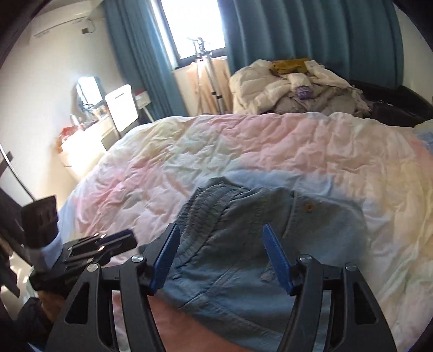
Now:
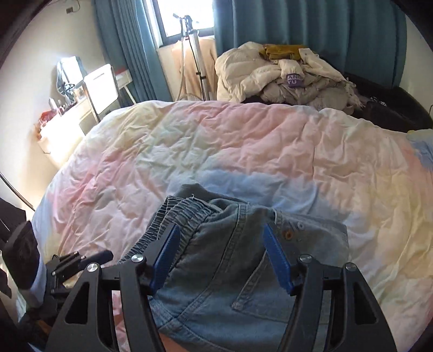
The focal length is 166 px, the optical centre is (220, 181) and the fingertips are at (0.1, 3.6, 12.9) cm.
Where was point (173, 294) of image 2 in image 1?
[202, 271]
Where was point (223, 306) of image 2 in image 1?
[252, 278]
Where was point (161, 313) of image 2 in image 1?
[189, 289]
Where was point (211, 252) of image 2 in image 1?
[239, 227]
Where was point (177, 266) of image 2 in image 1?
[206, 244]
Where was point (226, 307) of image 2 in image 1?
[255, 279]
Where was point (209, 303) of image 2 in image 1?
[238, 276]
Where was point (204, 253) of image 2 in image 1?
[235, 229]
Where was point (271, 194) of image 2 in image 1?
[290, 186]
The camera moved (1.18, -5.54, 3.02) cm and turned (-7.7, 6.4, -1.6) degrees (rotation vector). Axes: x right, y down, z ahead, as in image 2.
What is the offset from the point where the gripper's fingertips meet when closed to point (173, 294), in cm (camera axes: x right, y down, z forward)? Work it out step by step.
Same point in image 1: (202, 271)
Lens distortion: too large to triangulate
Estimated depth ≈ 16.9 cm
Right of the camera ≈ -5.9 cm
Down from the camera ≈ 14.2 cm
Offset = (right, down, depth) - fingertips = (-5.9, 14.2, 16.9) - (0.1, 3.6, 12.9) = (-6.0, 10.6, 4.0) cm
If I closed now, would that point be between the fingertips? no
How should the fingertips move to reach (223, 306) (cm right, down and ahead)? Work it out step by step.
Same point in image 1: (252, 278)
Lens distortion: too large to triangulate
Estimated depth ≈ 15.3 cm
Right of the camera ≈ 0.4 cm
Down from the camera ≈ 14.6 cm
Offset = (right, down, depth) - fingertips = (0.4, 14.6, 15.3) - (0.1, 3.6, 12.9) = (0.3, 11.0, 2.4) cm
If I closed now, would that point be between the fingertips? no
